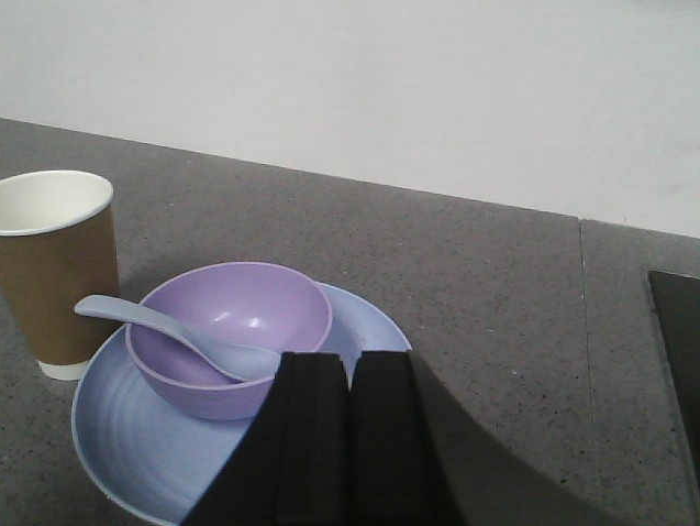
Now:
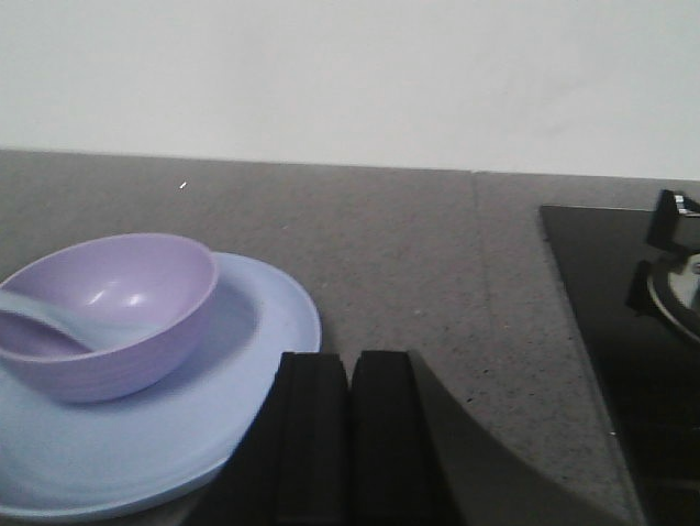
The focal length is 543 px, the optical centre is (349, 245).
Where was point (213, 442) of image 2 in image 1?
hidden
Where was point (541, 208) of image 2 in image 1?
[650, 273]
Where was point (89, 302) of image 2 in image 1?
[214, 319]
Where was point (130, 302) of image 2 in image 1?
[250, 324]
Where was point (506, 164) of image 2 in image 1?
[615, 216]
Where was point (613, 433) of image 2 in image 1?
out of view
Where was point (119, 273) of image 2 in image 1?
[239, 296]
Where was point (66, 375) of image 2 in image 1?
[199, 403]
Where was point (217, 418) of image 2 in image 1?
hidden
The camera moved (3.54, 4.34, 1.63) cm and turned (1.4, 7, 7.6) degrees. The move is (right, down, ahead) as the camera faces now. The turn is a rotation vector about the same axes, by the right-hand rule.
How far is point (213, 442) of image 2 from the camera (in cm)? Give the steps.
Match in image 1: hidden, so can't triangulate
Depth ≈ 29.9 cm
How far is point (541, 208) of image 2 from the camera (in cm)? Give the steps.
Match in image 1: (650, 273)
Lens distortion: small
With the camera's turn undone = (650, 273) rotated by (-1.4, -7, -7.6) degrees = (571, 251)
Shift in y = 251 − 208 = 43 px
Pixels from centre = 251 − 245 = 6 px
Depth = (focal length × move down − pixels from centre × move ahead) ÷ shift = (543 × 4.34 − 6 × 1.63) ÷ 43 = (2356.62 − 9.78) ÷ 43 = 2346.84 ÷ 43 = 54.6 cm
